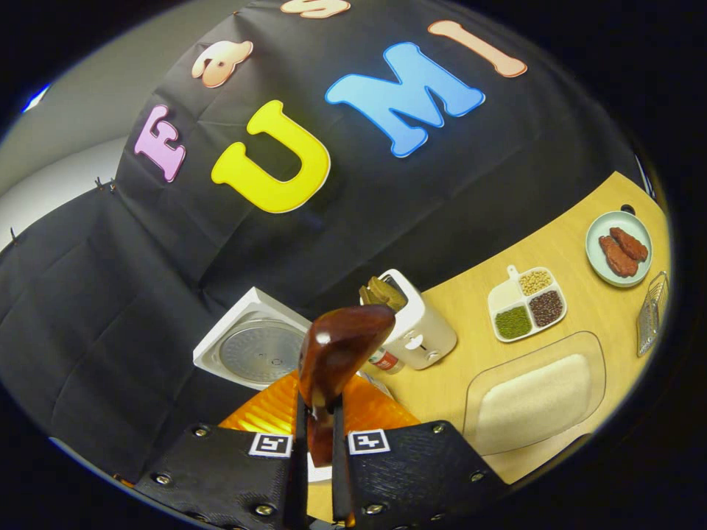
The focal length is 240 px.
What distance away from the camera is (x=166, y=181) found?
0.582 m

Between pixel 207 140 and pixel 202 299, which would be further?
pixel 202 299

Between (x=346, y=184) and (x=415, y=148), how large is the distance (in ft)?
0.699

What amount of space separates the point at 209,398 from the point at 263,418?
1.037 metres

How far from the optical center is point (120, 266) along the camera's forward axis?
23.33 inches

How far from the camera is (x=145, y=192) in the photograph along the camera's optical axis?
0.596 m

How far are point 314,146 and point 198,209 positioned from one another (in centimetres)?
43.6

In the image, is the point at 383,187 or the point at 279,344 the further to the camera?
the point at 383,187

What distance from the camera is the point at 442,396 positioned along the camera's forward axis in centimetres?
37.6

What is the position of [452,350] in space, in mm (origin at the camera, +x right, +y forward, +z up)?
(223, 454, -205)

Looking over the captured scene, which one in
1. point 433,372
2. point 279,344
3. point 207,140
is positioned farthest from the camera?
point 207,140

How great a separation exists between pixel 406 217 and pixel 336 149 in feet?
0.891

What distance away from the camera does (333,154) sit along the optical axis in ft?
1.767

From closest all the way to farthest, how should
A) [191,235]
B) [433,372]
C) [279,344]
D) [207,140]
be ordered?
1. [279,344]
2. [433,372]
3. [207,140]
4. [191,235]

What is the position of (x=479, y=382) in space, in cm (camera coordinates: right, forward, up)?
(24.7, 34.6, -24.2)

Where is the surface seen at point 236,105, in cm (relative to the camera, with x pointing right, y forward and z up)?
(-30.1, 45.6, 51.7)

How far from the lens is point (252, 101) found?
449 mm

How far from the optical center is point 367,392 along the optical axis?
105mm

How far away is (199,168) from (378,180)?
535mm

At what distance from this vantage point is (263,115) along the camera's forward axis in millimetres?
471

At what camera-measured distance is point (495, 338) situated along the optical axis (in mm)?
396

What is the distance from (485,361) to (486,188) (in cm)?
47.4

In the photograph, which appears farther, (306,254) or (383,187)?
(306,254)
